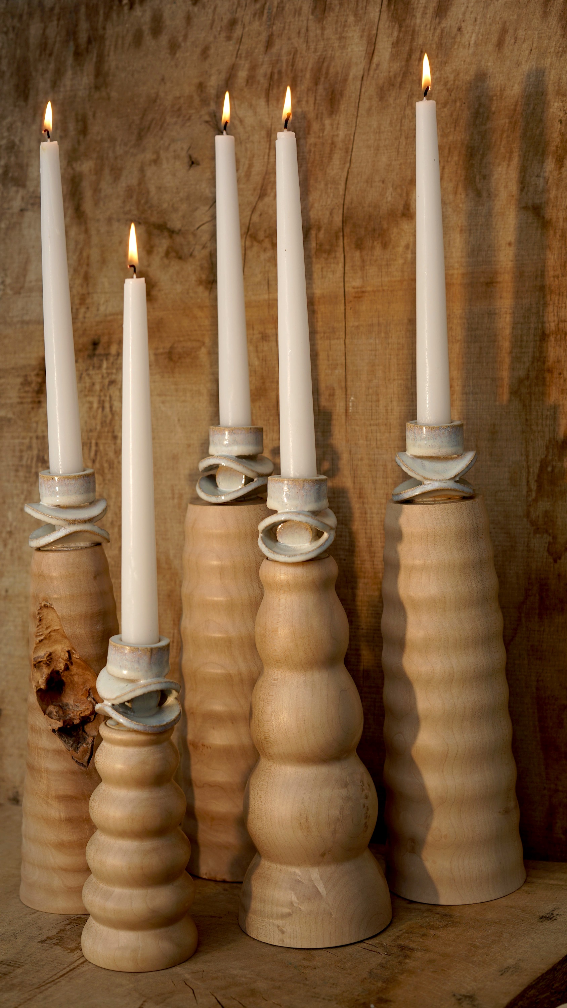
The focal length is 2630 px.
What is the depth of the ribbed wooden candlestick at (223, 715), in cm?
182.7
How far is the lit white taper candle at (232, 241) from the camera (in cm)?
183.6
